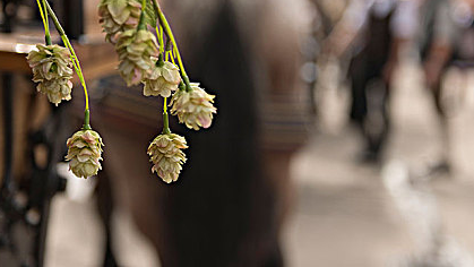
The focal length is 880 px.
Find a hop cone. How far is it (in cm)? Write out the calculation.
Position in the image: (52, 71)
Edges: (42, 44), (61, 101)
Apparent size = sqrt((61 - 42)^2 + (101 - 44)^2) = 60 px
True size ≈ 4.6 cm
Distance = focal length * true size / apparent size = 880 * 4.6 / 60 = 67.5 cm
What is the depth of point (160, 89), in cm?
66.0
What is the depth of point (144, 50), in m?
0.631
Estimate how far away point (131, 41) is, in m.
0.633
